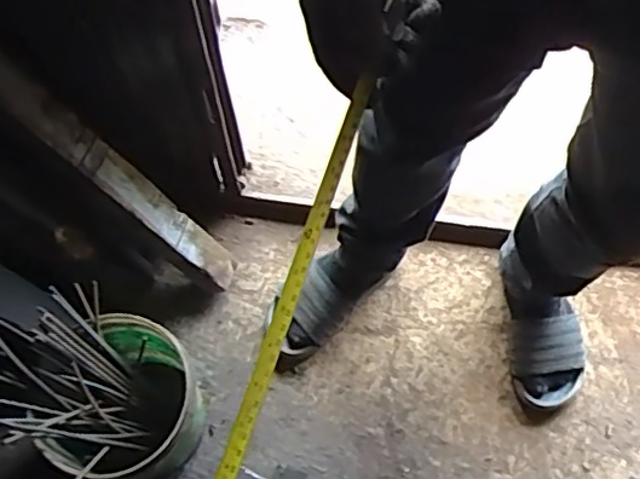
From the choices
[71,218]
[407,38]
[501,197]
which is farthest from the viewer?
[501,197]

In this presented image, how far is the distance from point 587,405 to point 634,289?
201 millimetres

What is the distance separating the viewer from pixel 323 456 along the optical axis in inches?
37.31

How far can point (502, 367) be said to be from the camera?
3.263 feet

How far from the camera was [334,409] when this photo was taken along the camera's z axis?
0.971 m

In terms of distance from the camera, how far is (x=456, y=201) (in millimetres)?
1082

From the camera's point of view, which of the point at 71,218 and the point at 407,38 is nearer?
the point at 407,38

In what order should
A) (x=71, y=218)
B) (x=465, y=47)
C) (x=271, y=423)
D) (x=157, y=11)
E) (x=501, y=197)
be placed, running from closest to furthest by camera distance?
(x=465, y=47) < (x=157, y=11) < (x=71, y=218) < (x=271, y=423) < (x=501, y=197)

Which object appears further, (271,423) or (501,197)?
(501,197)

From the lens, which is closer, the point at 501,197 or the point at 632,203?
the point at 632,203

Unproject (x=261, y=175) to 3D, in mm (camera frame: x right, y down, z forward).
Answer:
(-98, -107, 1139)

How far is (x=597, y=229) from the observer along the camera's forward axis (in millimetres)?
642

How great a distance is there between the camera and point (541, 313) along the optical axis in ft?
3.197

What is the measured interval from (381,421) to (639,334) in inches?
16.15

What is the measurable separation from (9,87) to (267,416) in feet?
1.799

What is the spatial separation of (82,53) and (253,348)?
0.477 m

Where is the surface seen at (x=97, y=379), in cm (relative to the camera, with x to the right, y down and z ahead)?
(-27.7, 17.4, 83.7)

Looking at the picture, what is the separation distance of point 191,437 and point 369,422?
0.824 ft

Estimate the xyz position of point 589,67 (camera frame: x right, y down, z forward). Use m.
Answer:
(0.239, -0.152, 0.601)

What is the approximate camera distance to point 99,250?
934 mm

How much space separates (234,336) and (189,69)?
0.416 meters

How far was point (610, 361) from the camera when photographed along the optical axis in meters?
1.003

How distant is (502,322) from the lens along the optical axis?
1.019 m
